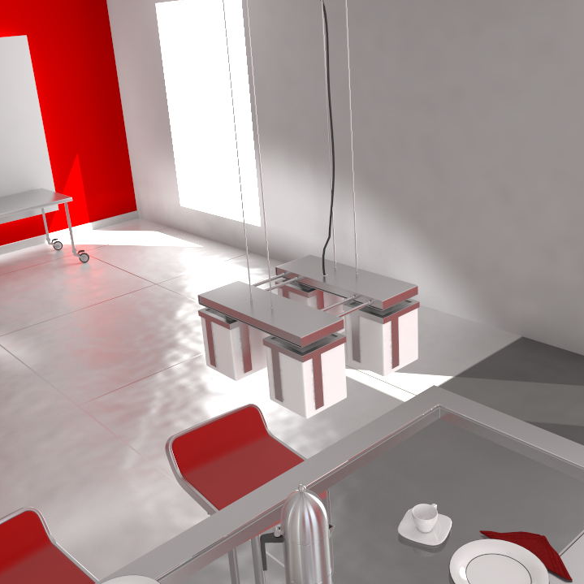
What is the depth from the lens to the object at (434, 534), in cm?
178.6
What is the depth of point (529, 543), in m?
1.697
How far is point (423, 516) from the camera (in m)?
1.756
